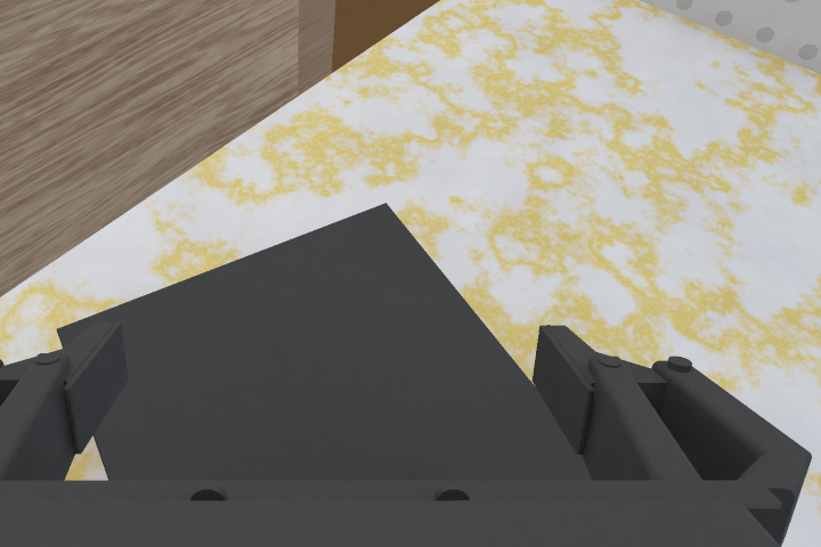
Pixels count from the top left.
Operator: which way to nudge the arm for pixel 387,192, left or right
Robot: right
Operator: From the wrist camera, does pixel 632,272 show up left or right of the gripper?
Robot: right
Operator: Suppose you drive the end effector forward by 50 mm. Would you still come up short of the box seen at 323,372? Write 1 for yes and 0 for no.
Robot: 1
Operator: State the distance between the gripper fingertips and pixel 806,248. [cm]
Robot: 31.8 cm
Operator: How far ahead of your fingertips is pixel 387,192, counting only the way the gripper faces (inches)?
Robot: 7.7 in
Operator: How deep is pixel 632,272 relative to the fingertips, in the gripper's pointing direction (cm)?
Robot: 15.6 cm
